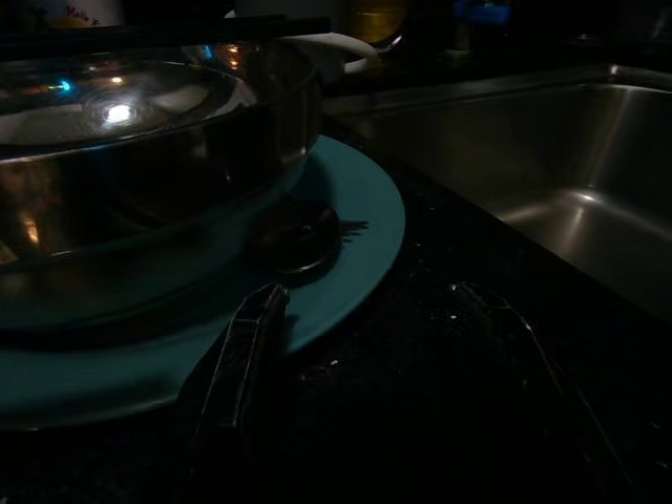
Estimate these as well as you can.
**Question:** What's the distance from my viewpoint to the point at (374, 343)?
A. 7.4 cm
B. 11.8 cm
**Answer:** B. 11.8 cm

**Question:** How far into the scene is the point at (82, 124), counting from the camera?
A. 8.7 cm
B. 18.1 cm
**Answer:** B. 18.1 cm

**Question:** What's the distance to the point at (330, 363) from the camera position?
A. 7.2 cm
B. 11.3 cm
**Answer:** B. 11.3 cm

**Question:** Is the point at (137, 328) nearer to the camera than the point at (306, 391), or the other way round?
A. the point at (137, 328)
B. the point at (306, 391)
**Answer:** B. the point at (306, 391)

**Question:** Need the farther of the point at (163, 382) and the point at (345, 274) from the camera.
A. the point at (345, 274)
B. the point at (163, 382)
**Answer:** A. the point at (345, 274)

